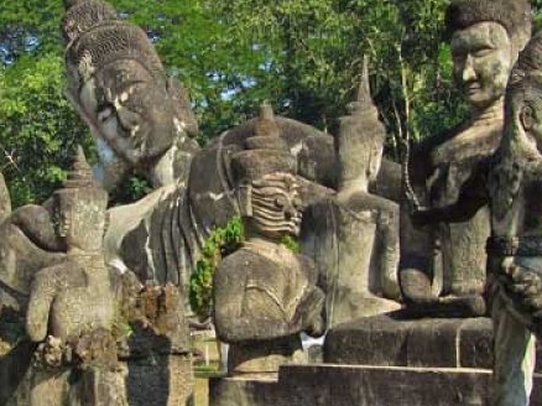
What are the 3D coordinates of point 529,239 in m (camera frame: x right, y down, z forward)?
(1.07, 0.15, 5.52)

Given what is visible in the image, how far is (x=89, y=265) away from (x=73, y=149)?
18780 millimetres

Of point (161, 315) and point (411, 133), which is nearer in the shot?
point (161, 315)

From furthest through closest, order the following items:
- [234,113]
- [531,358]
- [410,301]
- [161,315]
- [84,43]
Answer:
[234,113], [84,43], [161,315], [410,301], [531,358]

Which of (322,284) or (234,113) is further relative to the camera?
(234,113)

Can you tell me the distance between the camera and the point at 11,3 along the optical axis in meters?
44.4

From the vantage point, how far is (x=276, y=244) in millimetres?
9764

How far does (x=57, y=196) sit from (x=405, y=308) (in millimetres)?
3989

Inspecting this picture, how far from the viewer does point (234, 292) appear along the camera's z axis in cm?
933

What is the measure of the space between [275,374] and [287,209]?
1.20 meters

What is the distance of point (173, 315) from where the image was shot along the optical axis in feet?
37.8

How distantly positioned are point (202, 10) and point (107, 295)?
2816 centimetres

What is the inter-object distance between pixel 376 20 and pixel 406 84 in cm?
143

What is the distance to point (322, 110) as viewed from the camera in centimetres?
2983

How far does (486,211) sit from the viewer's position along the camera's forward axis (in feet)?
27.5

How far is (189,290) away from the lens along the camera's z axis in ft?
62.0

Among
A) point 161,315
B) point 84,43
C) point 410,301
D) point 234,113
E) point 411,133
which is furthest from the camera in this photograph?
point 234,113

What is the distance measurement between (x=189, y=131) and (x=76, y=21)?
2456 millimetres

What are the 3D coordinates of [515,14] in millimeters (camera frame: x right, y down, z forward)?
(1565, -1208, 8627)

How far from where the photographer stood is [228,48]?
3667 centimetres

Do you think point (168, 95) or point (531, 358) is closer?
point (531, 358)

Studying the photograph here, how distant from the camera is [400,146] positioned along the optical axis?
92.9 ft

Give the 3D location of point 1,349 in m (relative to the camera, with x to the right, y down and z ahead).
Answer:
(-2.53, 1.38, 12.32)
